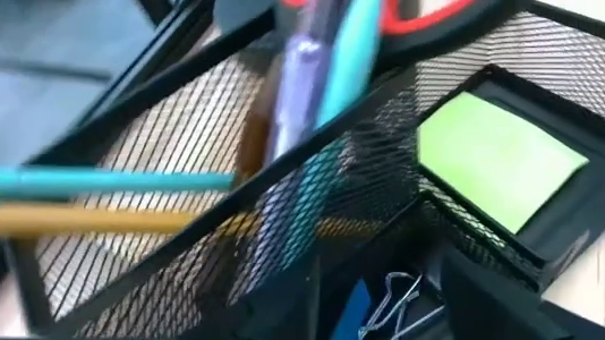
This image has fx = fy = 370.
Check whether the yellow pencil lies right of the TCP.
no
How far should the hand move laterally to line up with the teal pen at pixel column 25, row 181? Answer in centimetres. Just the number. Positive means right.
-9.1
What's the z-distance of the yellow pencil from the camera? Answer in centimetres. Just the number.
8.3
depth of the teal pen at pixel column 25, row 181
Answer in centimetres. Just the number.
9.1
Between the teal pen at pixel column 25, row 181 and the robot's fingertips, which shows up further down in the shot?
the robot's fingertips
